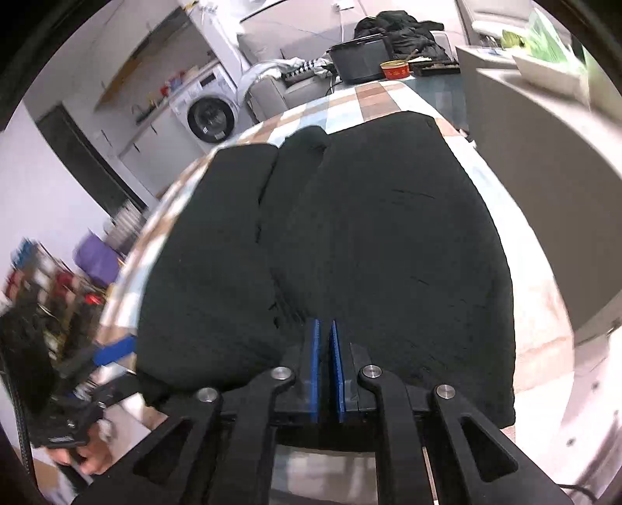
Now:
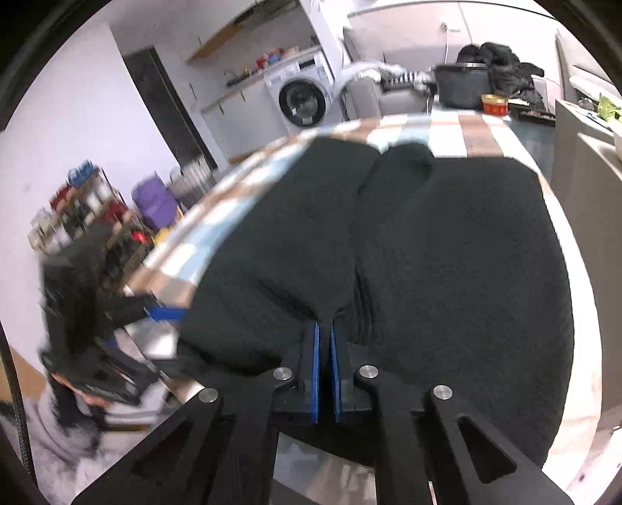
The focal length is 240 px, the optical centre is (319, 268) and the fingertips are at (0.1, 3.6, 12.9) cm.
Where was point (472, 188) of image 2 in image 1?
[370, 153]
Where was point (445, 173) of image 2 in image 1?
[341, 146]
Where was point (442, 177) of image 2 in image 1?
[339, 151]
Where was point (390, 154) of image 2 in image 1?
[286, 145]
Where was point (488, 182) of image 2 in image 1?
[385, 142]
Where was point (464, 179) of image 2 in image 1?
[361, 147]
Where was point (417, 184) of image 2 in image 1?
[316, 166]
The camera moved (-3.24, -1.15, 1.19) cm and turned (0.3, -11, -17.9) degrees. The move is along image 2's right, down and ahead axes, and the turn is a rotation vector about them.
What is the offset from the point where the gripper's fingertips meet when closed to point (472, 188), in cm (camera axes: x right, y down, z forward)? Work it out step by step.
Same point in image 1: (370, 153)
Lens distortion: too large to triangulate
Depth ~ 20.8 cm
Right of the camera ~ 16.3 cm
Down from the camera ~ -8.5 cm
From the fingertips = (right, down, depth) - fingertips = (16.3, -8.5, 20.8) - (0.1, 3.6, 12.9) = (16.2, -12.1, 7.9) cm
Between the fingers? no
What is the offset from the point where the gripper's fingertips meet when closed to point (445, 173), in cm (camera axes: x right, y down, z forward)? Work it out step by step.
Same point in image 1: (341, 146)
Lens distortion: too large to triangulate
Depth ~ 23.8 cm
Right of the camera ~ 14.8 cm
Down from the camera ~ -11.2 cm
From the fingertips = (right, down, depth) - fingertips = (14.8, -11.2, 23.8) - (0.1, 3.6, 12.9) = (14.7, -14.8, 10.9) cm
Between the fingers? no
